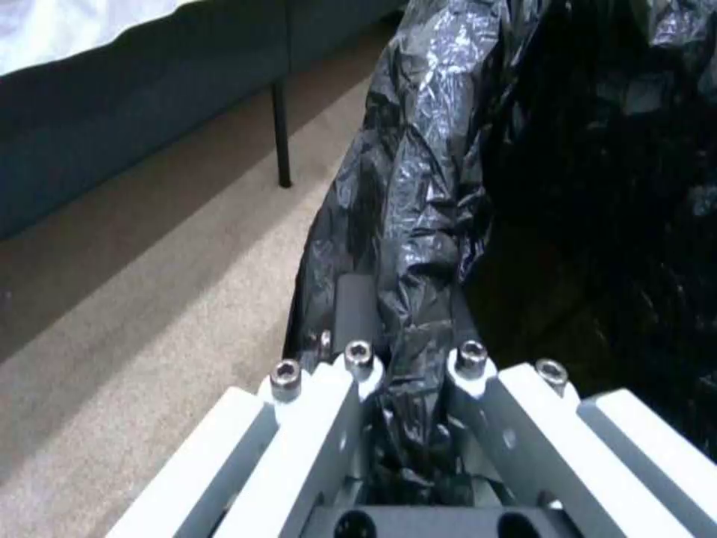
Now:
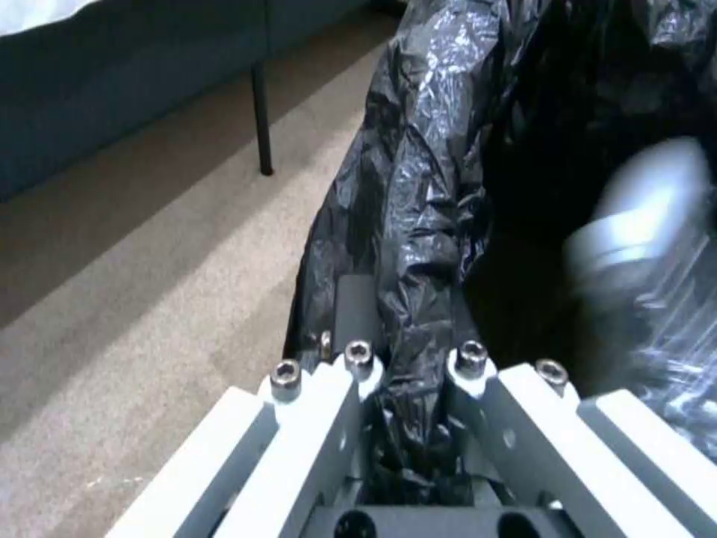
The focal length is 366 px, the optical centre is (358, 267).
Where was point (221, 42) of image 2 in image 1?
[245, 59]
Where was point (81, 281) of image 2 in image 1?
[108, 292]
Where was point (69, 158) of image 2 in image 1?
[103, 174]
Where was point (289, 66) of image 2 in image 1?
[305, 79]
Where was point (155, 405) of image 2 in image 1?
[181, 415]
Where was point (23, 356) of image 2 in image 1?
[55, 364]
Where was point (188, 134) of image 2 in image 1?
[208, 147]
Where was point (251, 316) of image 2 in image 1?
[273, 327]
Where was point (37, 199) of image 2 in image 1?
[65, 212]
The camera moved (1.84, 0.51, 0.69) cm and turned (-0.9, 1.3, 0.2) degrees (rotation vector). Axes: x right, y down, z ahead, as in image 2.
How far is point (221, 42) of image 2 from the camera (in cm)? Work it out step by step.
Same point in image 1: (245, 59)
Lens distortion: small, but non-square pixels can throw off triangulation
Depth by eye ~ 53.9 cm
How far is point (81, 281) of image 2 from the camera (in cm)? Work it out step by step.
Same point in image 1: (108, 292)
Lens distortion: small
Without the rotation = (108, 292) rotated by (0.9, -1.3, -0.2) degrees = (96, 287)
Parallax in x = 96 - 81 = 15 px
Pixels from centre = 96 - 358 = -262 px
Depth = (focal length * move right - pixels from centre * move ahead) / parallax = (366 * 1.84 - (-262) * 0.69) / 15 = (673.44 - (-180.78)) / 15 = 854.22 / 15 = 56.9 cm
